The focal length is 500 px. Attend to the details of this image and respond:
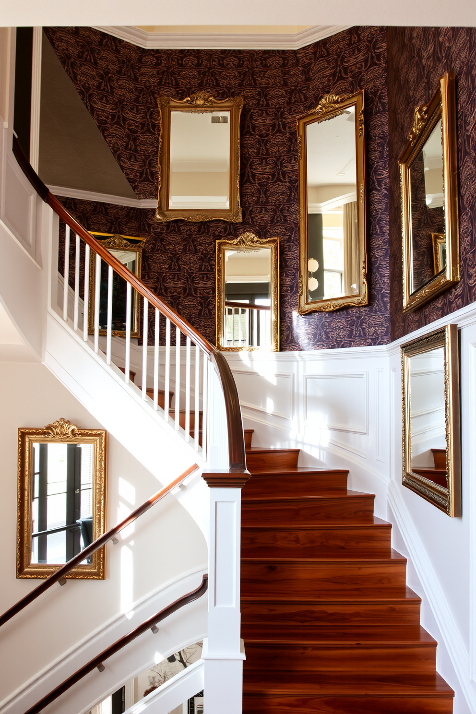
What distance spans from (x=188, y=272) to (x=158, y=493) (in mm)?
2171

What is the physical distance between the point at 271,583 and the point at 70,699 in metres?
2.30

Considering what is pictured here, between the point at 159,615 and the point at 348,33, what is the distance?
472 cm

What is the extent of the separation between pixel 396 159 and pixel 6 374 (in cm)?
354

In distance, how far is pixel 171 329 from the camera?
4668 millimetres

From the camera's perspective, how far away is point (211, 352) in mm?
2766

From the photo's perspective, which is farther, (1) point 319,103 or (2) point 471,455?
(1) point 319,103

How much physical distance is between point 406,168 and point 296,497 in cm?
224

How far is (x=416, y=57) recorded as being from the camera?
2994mm

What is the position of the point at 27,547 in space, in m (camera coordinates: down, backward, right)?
(1.61, -4.25, -1.77)

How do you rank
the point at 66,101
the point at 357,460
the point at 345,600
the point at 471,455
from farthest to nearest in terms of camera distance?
the point at 66,101 > the point at 357,460 > the point at 345,600 > the point at 471,455

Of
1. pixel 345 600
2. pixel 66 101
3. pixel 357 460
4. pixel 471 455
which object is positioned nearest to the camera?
pixel 471 455

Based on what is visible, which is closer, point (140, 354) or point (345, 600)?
point (345, 600)

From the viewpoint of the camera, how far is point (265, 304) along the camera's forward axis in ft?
15.1

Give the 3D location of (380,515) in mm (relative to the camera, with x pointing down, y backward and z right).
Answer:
(1097, -3492, 990)

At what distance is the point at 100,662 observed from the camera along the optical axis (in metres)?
3.57

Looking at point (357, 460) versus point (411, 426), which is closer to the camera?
point (411, 426)

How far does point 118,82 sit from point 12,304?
3.02 meters

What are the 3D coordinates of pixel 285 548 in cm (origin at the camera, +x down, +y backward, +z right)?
(121, -320, 30)

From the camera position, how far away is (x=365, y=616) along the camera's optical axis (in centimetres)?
283

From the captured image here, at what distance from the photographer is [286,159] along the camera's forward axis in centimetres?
463

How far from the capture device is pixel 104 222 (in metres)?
4.67

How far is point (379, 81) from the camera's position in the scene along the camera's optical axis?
3998mm
